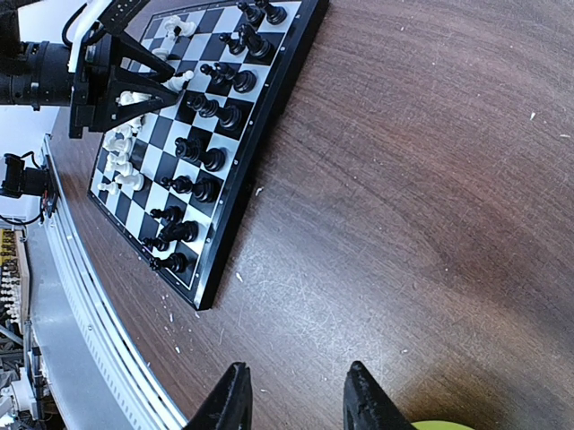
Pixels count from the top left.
(1) Range to the spot at (343, 321)?
Solution: 18.7 centimeters.
(2) distance from the spot at (51, 143) to the spot at (291, 94)?
Solution: 71.1 centimeters.
(3) How far is the spot at (339, 22) from where the picture was taken?
Solution: 20.5 centimeters.
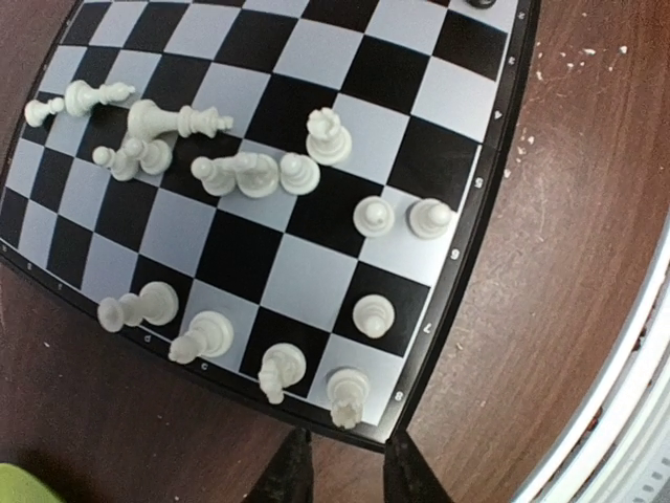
(4) Range to the spot at (574, 85)?
Solution: 14.8 centimeters.
(5) distance from the spot at (81, 172) to the spot at (515, 430)?
Solution: 26.3 centimeters.
(6) How far is the spot at (81, 172) from where the picture was taken?
Solution: 14.4 centimeters.
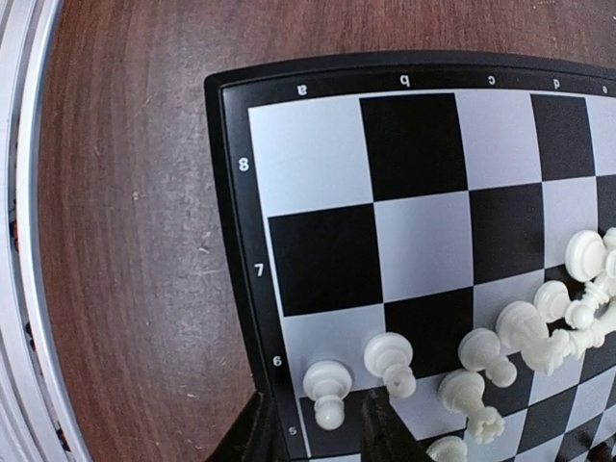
(7) Range to the spot at (585, 293)?
Solution: 9.5 centimeters.
(8) distance from the spot at (585, 293) to the spot at (579, 261)?
Solution: 1.5 centimeters.
(9) How far is the spot at (574, 128) from where the picture was taken?
Solution: 9.2 centimeters.
